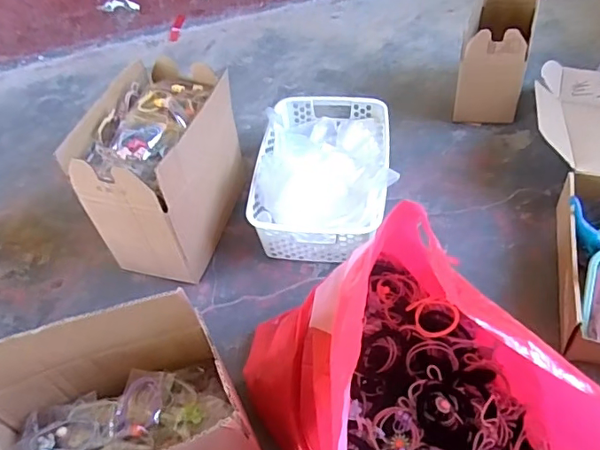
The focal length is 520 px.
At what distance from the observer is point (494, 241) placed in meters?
0.775

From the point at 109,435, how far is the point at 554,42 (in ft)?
3.782

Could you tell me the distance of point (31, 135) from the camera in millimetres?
1056

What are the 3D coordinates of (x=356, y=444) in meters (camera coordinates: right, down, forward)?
(0.059, 0.226, 0.533)

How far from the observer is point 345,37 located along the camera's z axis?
3.935ft

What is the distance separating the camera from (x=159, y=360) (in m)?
0.569

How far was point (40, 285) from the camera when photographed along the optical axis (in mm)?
805

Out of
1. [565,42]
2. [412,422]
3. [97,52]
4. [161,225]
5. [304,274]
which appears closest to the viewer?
[412,422]

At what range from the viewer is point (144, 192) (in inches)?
24.81

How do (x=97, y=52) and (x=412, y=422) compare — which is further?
(x=97, y=52)

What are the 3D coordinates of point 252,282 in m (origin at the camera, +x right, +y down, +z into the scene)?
(-0.070, 0.084, 0.774)

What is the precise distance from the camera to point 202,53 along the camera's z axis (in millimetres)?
1197

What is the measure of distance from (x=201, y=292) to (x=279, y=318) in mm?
129

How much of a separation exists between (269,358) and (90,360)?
198 millimetres

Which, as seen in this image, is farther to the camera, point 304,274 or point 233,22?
point 233,22

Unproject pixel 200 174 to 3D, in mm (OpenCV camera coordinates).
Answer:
(-135, -70, 719)

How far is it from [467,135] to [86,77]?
0.837 meters

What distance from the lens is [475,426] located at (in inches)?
19.65

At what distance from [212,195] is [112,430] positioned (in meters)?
0.347

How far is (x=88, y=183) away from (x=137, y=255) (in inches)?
5.63

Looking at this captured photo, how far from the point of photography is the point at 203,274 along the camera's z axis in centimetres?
78.0

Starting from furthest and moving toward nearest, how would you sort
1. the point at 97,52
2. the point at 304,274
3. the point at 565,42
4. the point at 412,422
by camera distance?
the point at 97,52 → the point at 565,42 → the point at 304,274 → the point at 412,422

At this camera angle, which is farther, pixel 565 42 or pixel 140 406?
pixel 565 42
